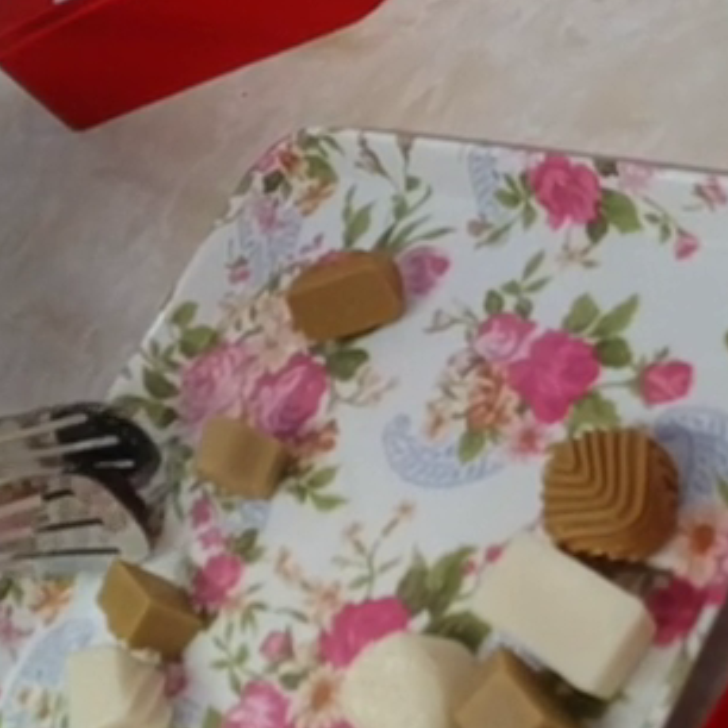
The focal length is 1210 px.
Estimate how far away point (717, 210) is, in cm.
28.5
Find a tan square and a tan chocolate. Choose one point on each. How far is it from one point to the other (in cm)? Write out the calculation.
Tan square: pixel (510, 719), depth ≈ 22.5 cm
Tan chocolate: pixel (346, 293), depth ≈ 33.2 cm
Offset in the image plane ≈ 8.6 cm
Depth offset = 33.2 - 22.5 = 10.7 cm
Straight-line distance = √(offset in the image plane² + depth offset²) = √(8.6² + 10.7²) = 13.7 cm
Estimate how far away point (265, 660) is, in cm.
29.3
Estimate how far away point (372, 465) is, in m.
0.312
